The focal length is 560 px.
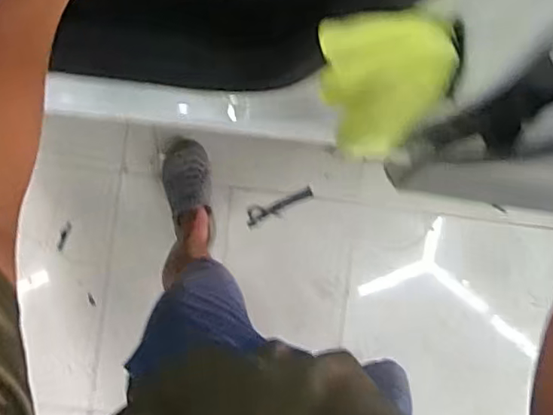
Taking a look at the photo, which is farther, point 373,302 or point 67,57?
point 373,302

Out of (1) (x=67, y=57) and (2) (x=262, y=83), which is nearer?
(1) (x=67, y=57)

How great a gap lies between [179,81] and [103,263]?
2.311ft

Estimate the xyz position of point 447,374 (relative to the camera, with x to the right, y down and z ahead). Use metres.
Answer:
(0.451, 0.439, 1.484)

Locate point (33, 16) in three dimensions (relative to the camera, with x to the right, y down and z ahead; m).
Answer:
(-0.185, -0.145, 0.429)

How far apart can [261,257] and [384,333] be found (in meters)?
0.41

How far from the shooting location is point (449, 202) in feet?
4.79

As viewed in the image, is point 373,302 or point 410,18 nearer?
point 410,18

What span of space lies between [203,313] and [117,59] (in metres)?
0.42

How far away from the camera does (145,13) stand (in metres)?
0.87

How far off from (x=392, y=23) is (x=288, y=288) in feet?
3.35

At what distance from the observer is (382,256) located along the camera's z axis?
1.57 m

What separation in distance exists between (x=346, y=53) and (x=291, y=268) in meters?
0.95

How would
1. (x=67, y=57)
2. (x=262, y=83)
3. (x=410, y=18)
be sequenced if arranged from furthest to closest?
(x=262, y=83) → (x=67, y=57) → (x=410, y=18)

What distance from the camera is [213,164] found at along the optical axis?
143.7 cm

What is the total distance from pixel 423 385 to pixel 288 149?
2.365 feet

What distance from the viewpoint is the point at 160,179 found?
143.9cm

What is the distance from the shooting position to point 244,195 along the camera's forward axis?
147.0cm

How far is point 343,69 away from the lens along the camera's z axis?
63.2 centimetres

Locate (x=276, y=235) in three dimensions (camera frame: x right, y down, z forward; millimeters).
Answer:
(1, 75, 1494)

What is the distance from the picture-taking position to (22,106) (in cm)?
41.1

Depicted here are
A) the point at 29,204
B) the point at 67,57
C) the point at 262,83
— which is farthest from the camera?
the point at 29,204

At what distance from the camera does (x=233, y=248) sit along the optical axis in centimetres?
147.5
